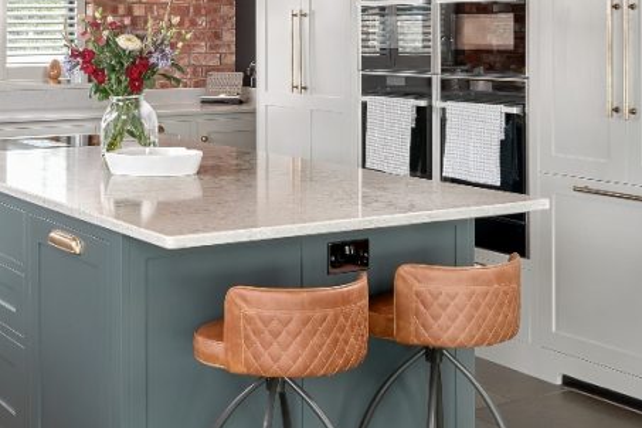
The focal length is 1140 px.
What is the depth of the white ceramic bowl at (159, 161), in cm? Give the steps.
Opposite edges: (104, 161), (201, 161)
Real size ≈ 32.7 cm
Size in the image = 201 - 104 = 97 px
Distance = focal length · real size / size in the image = 1140 · 32.7 / 97 = 384.3 cm
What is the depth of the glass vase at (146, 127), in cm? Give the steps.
Opposite edges: (98, 124), (160, 125)
Real size ≈ 22.3 cm
Size in the image = √((160 - 98)² + (125 - 124)²) = 62 px
Distance = focal length · real size / size in the image = 1140 · 22.3 / 62 = 410.0 cm
